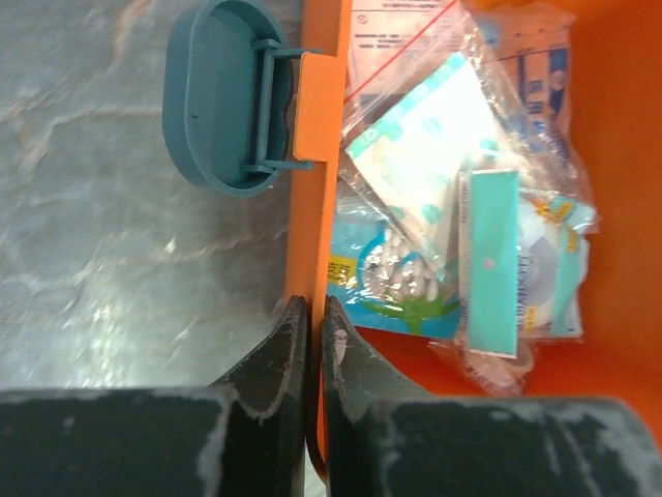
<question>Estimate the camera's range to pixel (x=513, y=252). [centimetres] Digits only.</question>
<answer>18.3</answer>
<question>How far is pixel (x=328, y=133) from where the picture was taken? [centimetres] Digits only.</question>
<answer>11.9</answer>
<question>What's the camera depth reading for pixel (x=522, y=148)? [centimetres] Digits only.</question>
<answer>20.3</answer>
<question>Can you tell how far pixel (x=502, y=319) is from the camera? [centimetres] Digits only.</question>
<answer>18.4</answer>
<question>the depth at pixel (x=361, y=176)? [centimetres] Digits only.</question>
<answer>19.2</answer>
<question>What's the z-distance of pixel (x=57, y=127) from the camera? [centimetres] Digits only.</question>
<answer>20.1</answer>
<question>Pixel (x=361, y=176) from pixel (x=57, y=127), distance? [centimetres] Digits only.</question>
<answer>14.1</answer>
